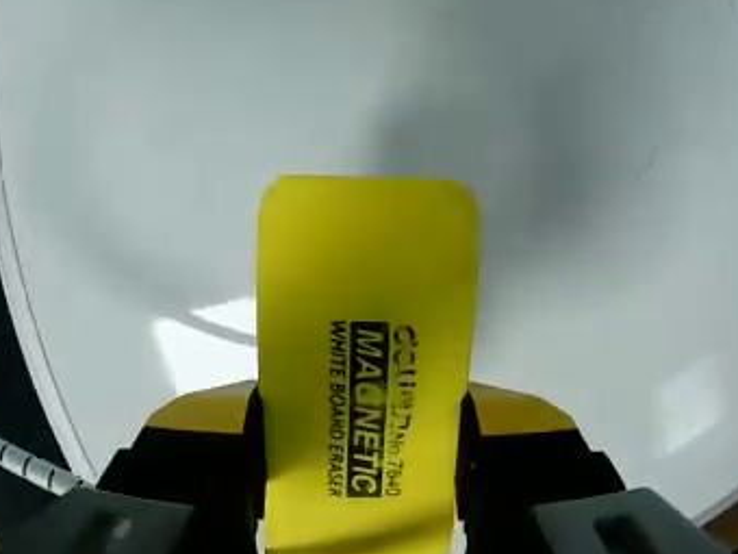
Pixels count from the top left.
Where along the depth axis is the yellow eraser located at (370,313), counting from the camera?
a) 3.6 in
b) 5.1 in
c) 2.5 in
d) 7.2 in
a
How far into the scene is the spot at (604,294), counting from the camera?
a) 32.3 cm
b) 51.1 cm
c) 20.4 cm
c
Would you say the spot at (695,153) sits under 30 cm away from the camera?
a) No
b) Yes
b
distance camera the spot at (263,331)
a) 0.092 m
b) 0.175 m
a
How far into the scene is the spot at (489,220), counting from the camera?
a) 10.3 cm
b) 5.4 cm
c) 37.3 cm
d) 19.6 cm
d
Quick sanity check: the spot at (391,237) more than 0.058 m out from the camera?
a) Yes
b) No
a
